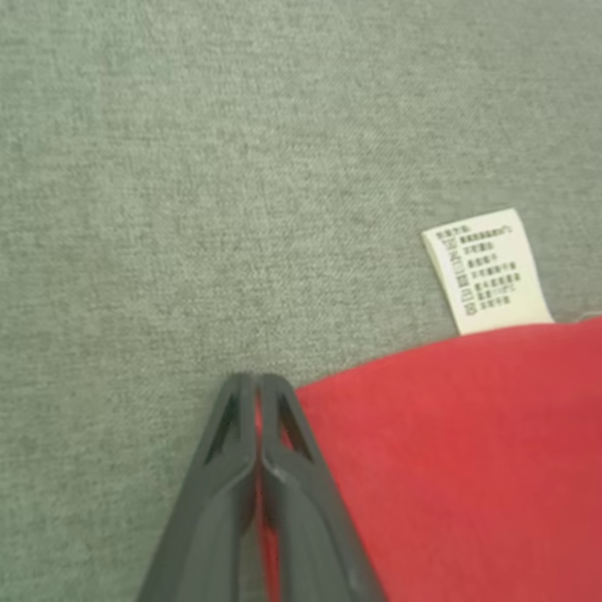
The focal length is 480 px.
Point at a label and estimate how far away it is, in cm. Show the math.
Position in the image: (488, 268)
Opposite edges: (468, 219), (503, 326)
Size in pixels = sqrt((503 - 468)^2 + (326 - 219)^2) = 113 px
True size: about 2.9 cm
Depth = focal length * true size / size in pixels = 480 * 2.9 / 113 = 12.3 cm
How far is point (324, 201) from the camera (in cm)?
11.1
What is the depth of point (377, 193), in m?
0.12
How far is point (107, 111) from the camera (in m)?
0.10
